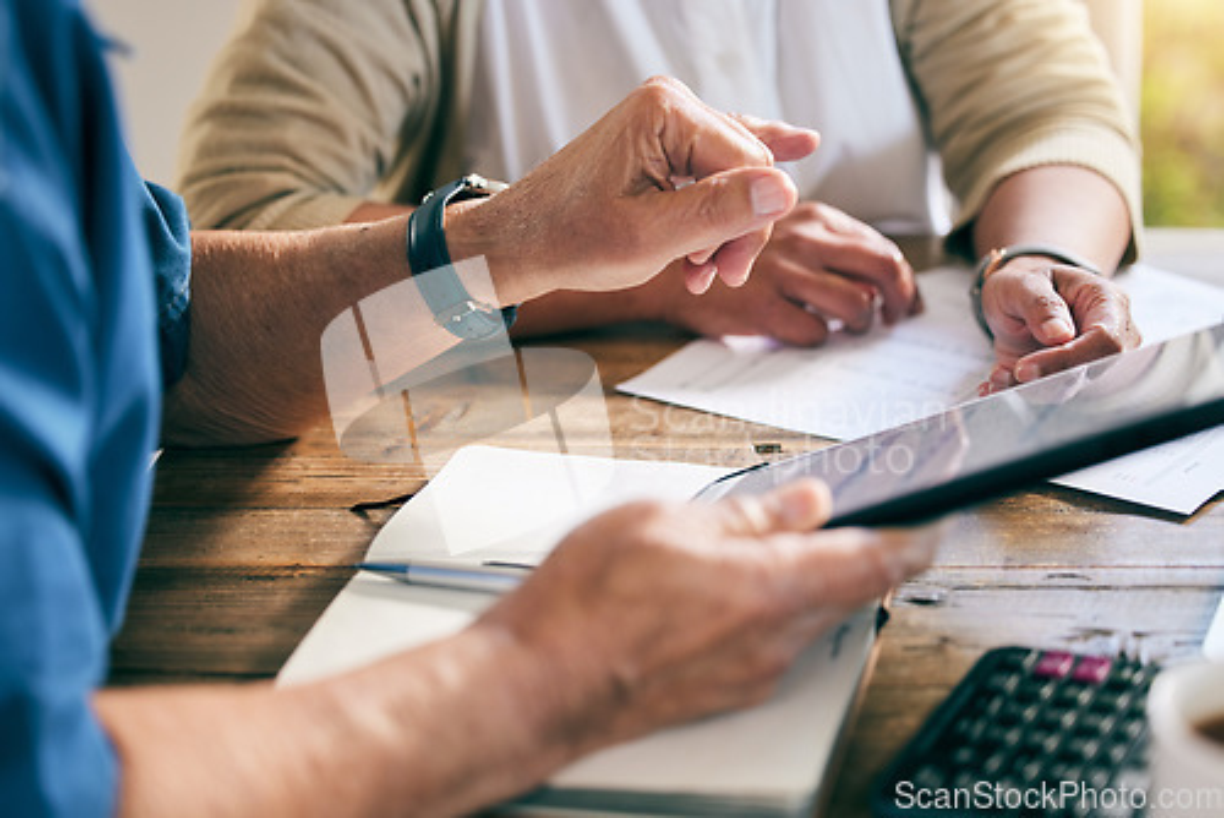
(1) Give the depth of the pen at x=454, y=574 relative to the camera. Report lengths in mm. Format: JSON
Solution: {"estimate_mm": 856}
